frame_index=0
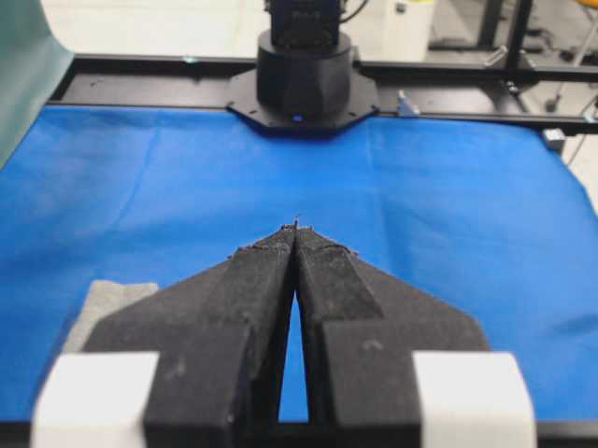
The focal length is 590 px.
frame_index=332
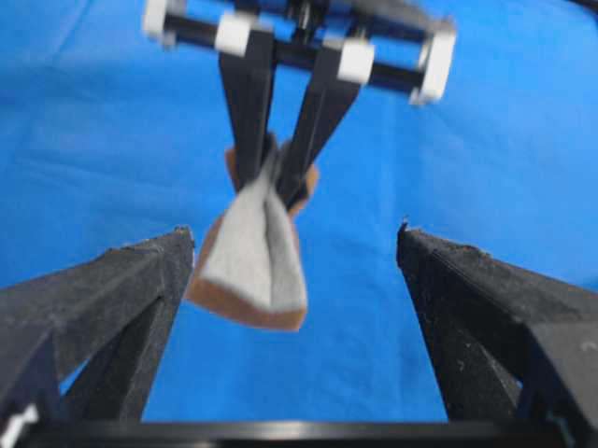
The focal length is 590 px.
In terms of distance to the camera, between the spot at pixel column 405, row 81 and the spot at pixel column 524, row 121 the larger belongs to the spot at pixel column 524, row 121.
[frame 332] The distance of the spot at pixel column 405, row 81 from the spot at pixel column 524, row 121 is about 29.3cm.
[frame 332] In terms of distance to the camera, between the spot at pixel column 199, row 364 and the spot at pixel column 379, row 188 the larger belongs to the spot at pixel column 379, row 188.
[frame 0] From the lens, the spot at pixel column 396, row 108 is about 78.8cm away.
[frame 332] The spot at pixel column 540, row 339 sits 8.9cm from the camera.
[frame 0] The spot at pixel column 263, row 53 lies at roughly 73.3cm from the camera.
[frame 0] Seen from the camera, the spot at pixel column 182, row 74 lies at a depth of 87.0cm.
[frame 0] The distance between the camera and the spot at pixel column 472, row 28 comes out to 285.2cm.
